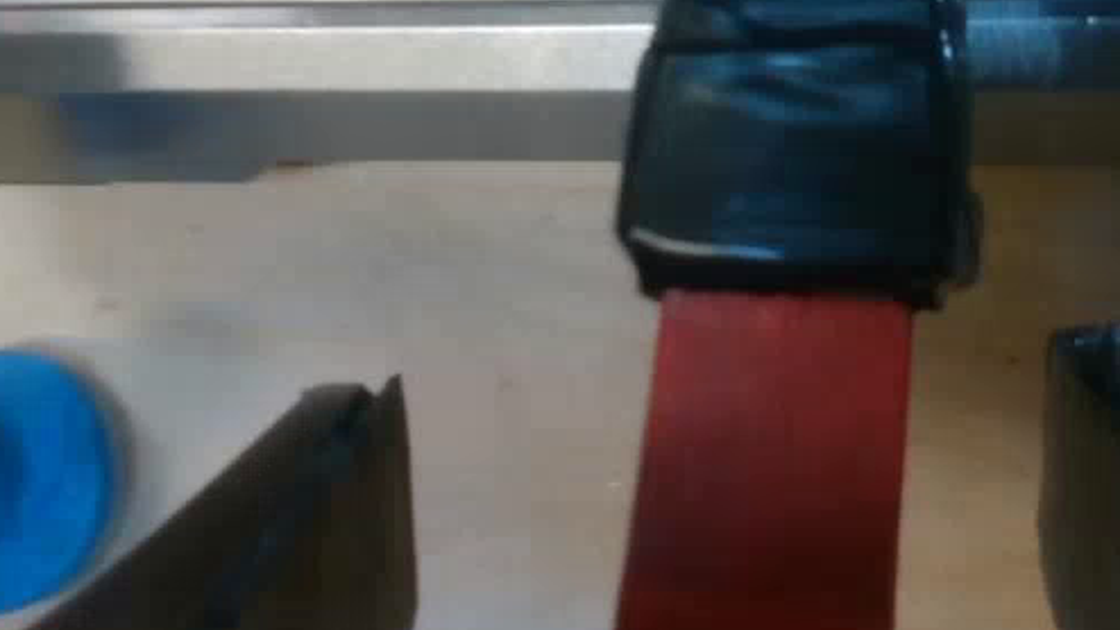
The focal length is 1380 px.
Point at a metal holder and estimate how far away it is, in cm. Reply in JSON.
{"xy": [824, 32], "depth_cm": 10.4}
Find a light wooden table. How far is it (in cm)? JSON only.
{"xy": [223, 257], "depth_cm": 28.4}
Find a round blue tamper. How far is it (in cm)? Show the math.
Location: (19, 483)
Endpoints: (40, 350), (40, 603)
Span in the image = 603 − 350 = 253 px
Real span ≈ 4.8 cm
Distance from the camera = focal length × real span / span in the image = 1380 × 4.8 / 253 = 26.2 cm
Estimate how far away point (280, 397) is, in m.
0.28
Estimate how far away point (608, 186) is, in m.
0.27
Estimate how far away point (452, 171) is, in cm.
28.0
